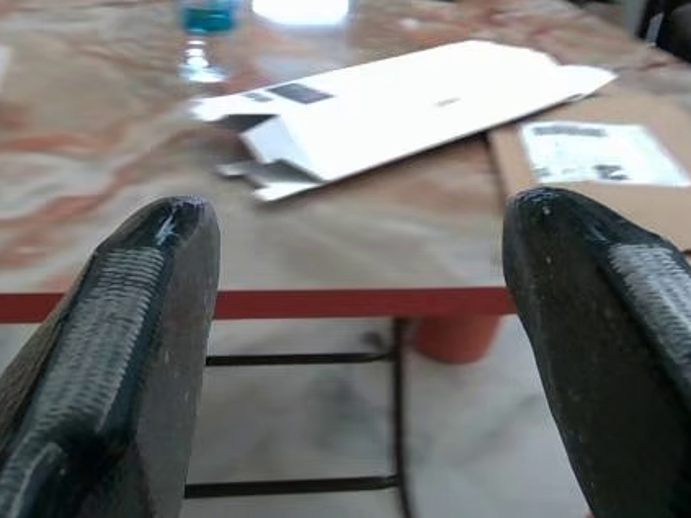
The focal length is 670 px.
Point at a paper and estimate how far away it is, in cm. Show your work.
Pixel: (566, 151)
Endpoints: (527, 150), (671, 156)
Size in the image = sqrt((671 - 527)^2 + (156 - 150)^2) = 144 px
Physical size: about 10.0 cm
Depth = focal length * physical size / size in the image = 670 * 10.0 / 144 = 46.5 cm
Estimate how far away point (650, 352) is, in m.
0.06
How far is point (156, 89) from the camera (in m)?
0.54
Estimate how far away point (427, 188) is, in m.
0.41
